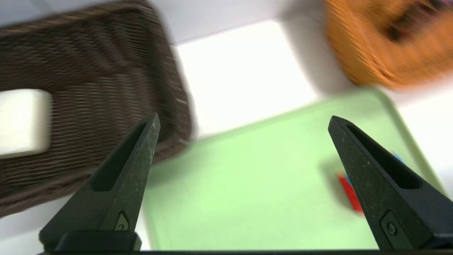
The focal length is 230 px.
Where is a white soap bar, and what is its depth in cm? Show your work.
Position in the image: (22, 122)
Endpoints: (25, 89), (25, 155)
Apparent size = 155 - 89 = 66 px
Real size ~ 9.2 cm
Distance from the camera = focal length * real size / apparent size = 230 * 9.2 / 66 = 32.1 cm
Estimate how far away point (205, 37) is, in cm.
38.7
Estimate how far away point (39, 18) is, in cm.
26.2
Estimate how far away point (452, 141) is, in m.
0.336
